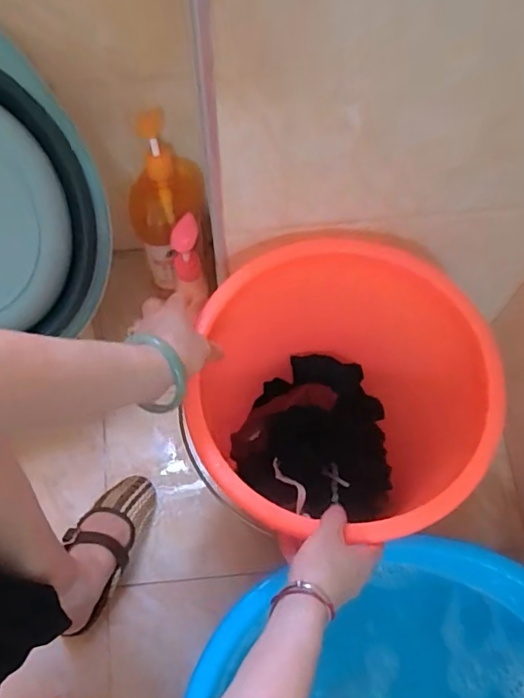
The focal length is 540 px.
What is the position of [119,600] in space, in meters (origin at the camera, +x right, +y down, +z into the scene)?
(-0.205, 0.361, 0.686)

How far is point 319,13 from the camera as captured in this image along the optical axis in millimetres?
483

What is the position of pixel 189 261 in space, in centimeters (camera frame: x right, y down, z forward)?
(-9.8, -9.5, 75.0)

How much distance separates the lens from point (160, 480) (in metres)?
0.799

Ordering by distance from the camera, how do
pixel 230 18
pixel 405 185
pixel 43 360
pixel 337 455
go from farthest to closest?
pixel 337 455 > pixel 405 185 > pixel 230 18 > pixel 43 360

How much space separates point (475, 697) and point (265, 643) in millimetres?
352

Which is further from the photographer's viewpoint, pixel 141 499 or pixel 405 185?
pixel 141 499

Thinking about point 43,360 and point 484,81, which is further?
point 484,81

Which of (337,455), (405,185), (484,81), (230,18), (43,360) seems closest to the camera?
(43,360)

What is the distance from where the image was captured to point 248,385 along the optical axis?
78.0 centimetres

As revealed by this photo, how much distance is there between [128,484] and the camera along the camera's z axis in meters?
0.755

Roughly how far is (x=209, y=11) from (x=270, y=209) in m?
0.186

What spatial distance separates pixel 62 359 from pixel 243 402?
44.4 centimetres

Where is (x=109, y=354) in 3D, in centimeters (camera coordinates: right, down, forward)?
(-11.1, 1.1, 39.4)

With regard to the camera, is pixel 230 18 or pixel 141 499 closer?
pixel 230 18

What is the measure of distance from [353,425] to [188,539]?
0.296m

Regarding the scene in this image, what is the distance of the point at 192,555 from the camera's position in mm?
739

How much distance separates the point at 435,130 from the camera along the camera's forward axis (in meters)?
0.584

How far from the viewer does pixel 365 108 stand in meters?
0.548

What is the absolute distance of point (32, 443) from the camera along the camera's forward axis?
805 millimetres

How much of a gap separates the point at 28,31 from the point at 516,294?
69.2 centimetres

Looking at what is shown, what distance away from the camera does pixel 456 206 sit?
2.190 ft

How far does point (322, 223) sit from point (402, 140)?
0.113 m
